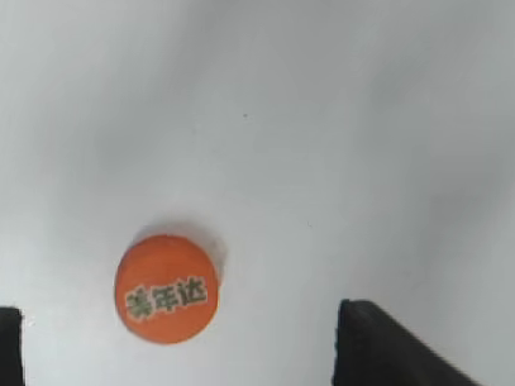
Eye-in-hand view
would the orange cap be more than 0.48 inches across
Yes
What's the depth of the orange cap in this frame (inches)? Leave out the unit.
6.2
